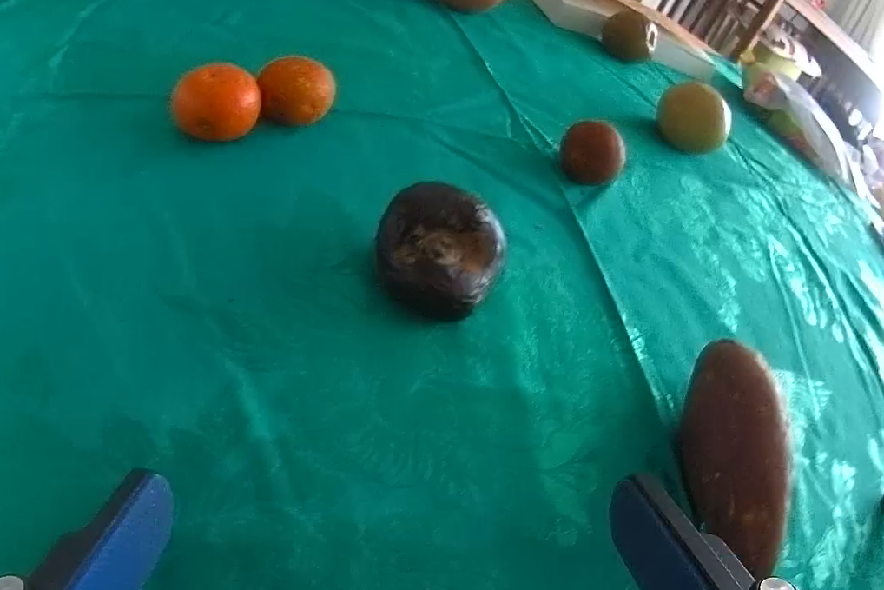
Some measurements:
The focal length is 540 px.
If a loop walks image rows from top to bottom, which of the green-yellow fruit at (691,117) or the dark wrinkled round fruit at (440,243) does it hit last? The dark wrinkled round fruit
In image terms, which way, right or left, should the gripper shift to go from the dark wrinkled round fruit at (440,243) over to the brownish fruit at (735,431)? Right
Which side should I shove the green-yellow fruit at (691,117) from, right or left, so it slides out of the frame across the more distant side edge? Right
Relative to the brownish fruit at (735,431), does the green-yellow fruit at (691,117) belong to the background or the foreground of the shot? The background
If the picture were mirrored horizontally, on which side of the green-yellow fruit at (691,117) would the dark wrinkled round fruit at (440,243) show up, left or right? Right
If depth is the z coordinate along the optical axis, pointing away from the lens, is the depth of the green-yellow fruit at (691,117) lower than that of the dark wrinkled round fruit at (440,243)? No
